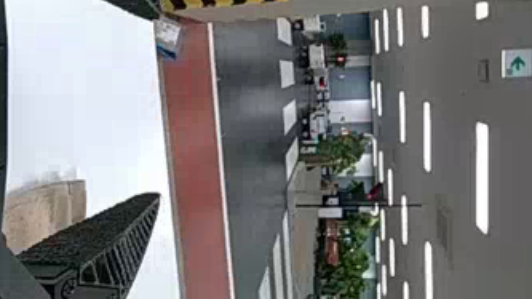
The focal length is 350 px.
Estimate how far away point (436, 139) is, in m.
5.823
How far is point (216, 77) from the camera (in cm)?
317.7
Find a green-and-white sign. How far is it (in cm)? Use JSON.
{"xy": [520, 56], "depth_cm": 274.5}
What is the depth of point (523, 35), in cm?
295.9
